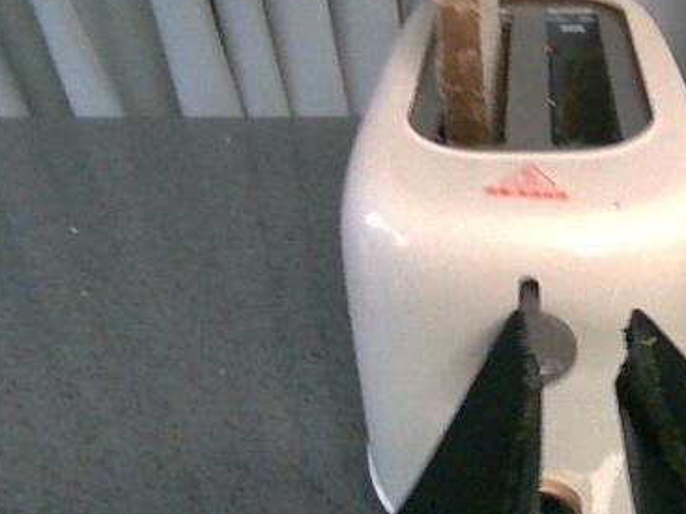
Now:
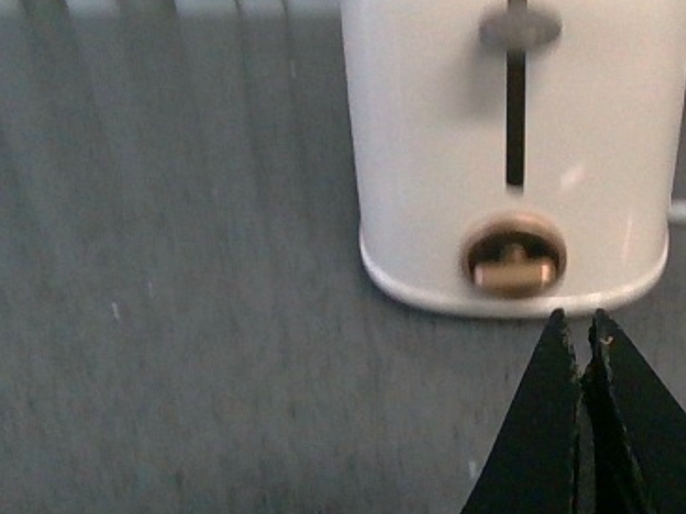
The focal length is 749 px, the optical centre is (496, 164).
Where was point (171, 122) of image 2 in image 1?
[175, 270]
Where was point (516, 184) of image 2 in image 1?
hidden
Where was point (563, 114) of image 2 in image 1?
[577, 391]
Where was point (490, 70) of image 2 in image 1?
hidden
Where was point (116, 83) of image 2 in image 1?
[120, 216]
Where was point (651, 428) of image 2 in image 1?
on the gripper
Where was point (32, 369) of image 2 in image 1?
out of view
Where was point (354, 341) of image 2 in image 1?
out of view
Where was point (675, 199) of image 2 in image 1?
out of view
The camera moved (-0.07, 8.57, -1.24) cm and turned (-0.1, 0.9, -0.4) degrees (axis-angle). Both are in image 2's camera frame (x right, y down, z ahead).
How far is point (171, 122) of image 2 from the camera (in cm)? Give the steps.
Same point in image 1: (175, 270)
Lens distortion: small
Corrected for the turn = (175, 270) rotated by (0.1, -0.9, 0.4) degrees = (160, 267)
Disparity in y = 267 − 122 = 145 px
Pixels from centre = 267 − 164 = 103 px
Depth = (focal length × move down − pixels from centre × move ahead) ÷ disparity = (749 × 8.57 − 103 × (-1.24)) ÷ 145 = (6418.93 − (-127.72)) ÷ 145 = 6546.65 ÷ 145 = 45.1 cm
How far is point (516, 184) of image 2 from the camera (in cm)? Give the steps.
Same point in image 1: hidden, so can't triangulate
Depth by eye ≈ 25.5 cm
